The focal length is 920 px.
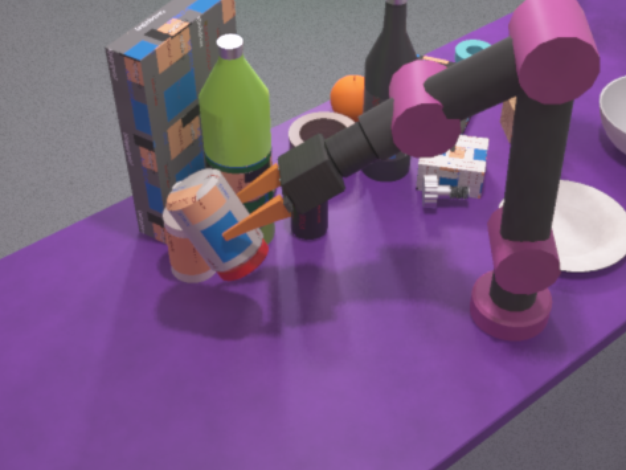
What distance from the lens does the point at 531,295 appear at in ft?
3.723

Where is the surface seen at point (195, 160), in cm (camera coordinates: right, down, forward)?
(-16.2, -10.2, 126.2)

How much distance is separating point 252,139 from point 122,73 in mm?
176

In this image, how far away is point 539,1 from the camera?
0.915 m

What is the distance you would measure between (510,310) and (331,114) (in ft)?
1.486

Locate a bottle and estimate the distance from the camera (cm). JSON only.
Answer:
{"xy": [237, 123], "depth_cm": 112.1}

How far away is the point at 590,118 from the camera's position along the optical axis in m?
1.497

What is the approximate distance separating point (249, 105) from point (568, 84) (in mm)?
392

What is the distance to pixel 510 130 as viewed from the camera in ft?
4.726

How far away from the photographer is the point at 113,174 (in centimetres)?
241.7

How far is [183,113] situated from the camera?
1.194 meters

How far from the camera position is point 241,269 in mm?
1085

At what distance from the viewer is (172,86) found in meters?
1.152

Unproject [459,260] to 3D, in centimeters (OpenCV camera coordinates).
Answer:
(20.3, 3.5, 126.4)

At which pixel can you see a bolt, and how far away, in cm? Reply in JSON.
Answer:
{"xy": [440, 192], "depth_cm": 132.1}

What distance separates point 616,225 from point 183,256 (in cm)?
60.7
